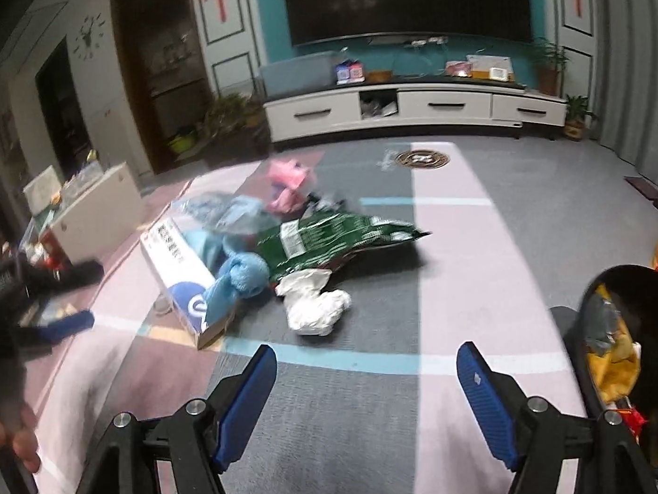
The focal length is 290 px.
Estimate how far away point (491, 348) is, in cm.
18.6
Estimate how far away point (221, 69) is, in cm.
152.6
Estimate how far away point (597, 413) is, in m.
0.126
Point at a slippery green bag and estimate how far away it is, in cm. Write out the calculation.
Position in the image: (325, 239)
Edges: (333, 212), (347, 259)
Apparent span = √((347 - 333)² + (259 - 212)²) = 49 px
Actual span ≈ 4.0 cm
Distance = focal length × actual span / apparent span = 290 × 4.0 / 49 = 23.7 cm
